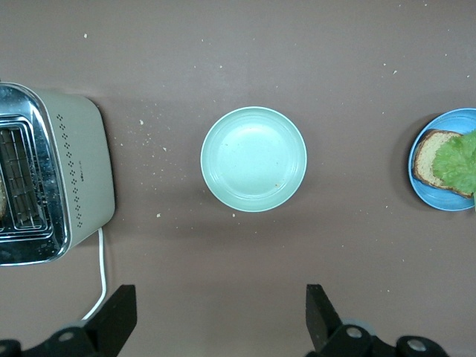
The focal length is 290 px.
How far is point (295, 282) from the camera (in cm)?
61.1
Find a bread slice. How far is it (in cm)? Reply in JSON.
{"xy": [433, 137], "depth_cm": 53.2}
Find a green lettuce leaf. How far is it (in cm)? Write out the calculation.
Location: (455, 160)
Edge pixels: (454, 137), (454, 187)
Span in the image = 187 - 137 = 50 px
Real span ≈ 9.5 cm
Depth = focal length × real span / span in the image = 290 × 9.5 / 50 = 55.1 cm
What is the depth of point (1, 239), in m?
0.394
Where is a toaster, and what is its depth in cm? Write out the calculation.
Location: (56, 187)
Edge pixels: (57, 91), (57, 258)
Span in the image = 258 - 91 = 167 px
Real span ≈ 24.1 cm
Depth = focal length × real span / span in the image = 290 × 24.1 / 167 = 41.9 cm
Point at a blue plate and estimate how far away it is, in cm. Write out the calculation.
Location: (253, 159)
Edge pixels: (201, 159), (306, 159)
Span in the image = 306 - 201 = 105 px
Real span ≈ 19.8 cm
Depth = focal length × real span / span in the image = 290 × 19.8 / 105 = 54.7 cm
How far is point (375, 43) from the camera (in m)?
0.522
